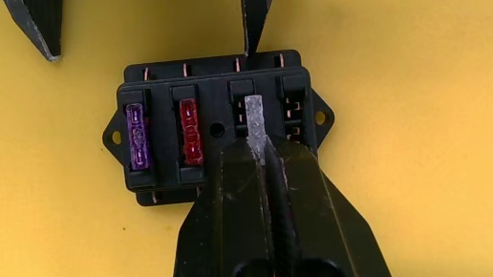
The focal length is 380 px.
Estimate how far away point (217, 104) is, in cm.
12.3
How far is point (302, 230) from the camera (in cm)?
6.2
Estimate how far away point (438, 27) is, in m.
0.147
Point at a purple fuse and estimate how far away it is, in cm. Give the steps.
Location: (139, 150)
Opposite edges: (134, 104), (140, 169)
Span in pixels = sqrt((140 - 134)^2 + (169 - 104)^2) = 65 px
True span ≈ 2.0 cm
Depth = focal length * true span / span in pixels = 380 * 2.0 / 65 = 11.7 cm
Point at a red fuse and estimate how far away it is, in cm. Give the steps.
Location: (192, 142)
Opposite edges: (186, 98), (194, 166)
Span in pixels = sqrt((194 - 186)^2 + (166 - 98)^2) = 68 px
True span ≈ 2.2 cm
Depth = focal length * true span / span in pixels = 380 * 2.2 / 68 = 12.3 cm
